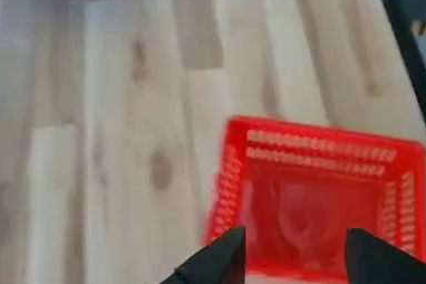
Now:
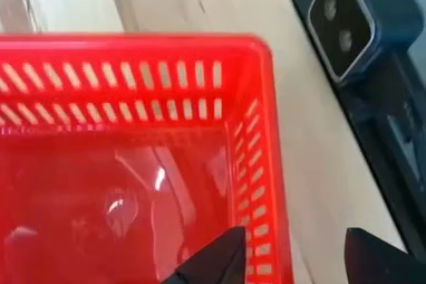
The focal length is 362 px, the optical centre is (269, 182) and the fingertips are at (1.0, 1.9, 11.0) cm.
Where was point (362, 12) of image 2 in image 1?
out of view
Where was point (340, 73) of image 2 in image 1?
out of view
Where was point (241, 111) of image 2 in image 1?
[396, 177]
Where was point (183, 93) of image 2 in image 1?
[368, 162]
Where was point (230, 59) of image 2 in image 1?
[401, 151]
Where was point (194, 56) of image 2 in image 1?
[381, 146]
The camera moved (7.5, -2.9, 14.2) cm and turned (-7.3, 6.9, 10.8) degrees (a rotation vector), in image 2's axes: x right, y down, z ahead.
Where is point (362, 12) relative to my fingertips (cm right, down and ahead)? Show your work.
In image 1: out of view, so can't triangulate
Estimated depth ≈ 15.6 cm
Right of the camera = (x − centre x) × depth / focal length = (362 − 269) × 15.6 / 362 = 4.0 cm
Down from the camera = (y − centre y) × depth / focal length = (12 − 182) × 15.6 / 362 = -7.3 cm
Offset = (right, down, depth) − fingertips = (4.0, -7.3, 15.6) − (1.0, 1.9, 11.0) = (3.0, -9.2, 4.6) cm
If I closed now, would that point be between the fingertips? no
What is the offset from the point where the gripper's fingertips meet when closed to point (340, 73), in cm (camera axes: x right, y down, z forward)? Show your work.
In image 1: out of view, so can't triangulate
Estimated depth ≈ 18.6 cm
Right of the camera = (x − centre x) × depth / focal length = (340 − 269) × 18.6 / 362 = 3.6 cm
Down from the camera = (y − centre y) × depth / focal length = (73 − 182) × 18.6 / 362 = -5.6 cm
Offset = (right, down, depth) − fingertips = (3.6, -5.6, 18.6) − (1.0, 1.9, 11.0) = (2.6, -7.5, 7.6) cm
If I closed now, would that point be between the fingertips? no
